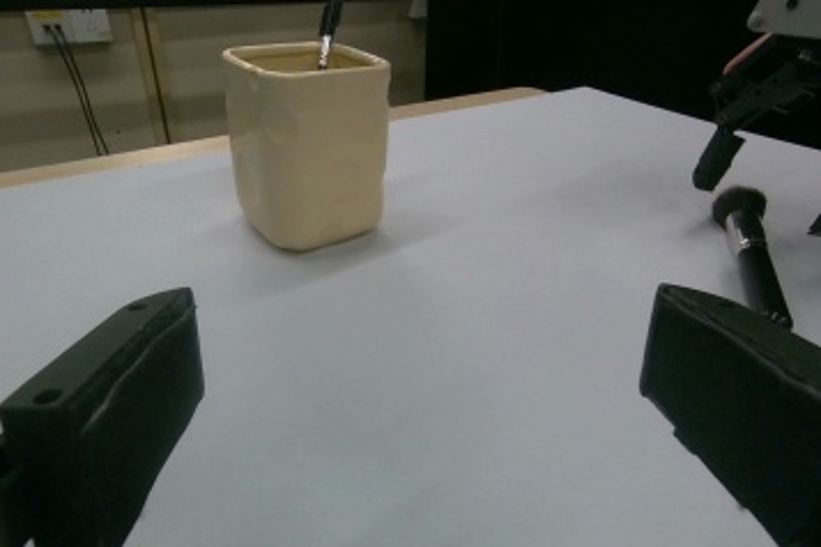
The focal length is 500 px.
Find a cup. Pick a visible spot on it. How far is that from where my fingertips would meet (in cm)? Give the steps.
Where the fingertips would meet: at (415, 308), depth ≈ 11.4 cm
Cup: at (309, 143), depth ≈ 27.2 cm
Forward = object depth - fingertip depth = 27.2 - 11.4 = 15.8 cm
Right of the fingertips ≈ -4.5 cm
Down from the fingertips ≈ -8.0 cm
Distance = √(forward² + right² + down²) = √(15.8² + (-4.5)² + (-8.0)²) = 18.3 cm
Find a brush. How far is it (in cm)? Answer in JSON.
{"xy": [750, 247], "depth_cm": 31.5}
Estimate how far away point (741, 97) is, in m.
0.323
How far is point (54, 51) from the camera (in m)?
1.182
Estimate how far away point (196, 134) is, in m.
1.512
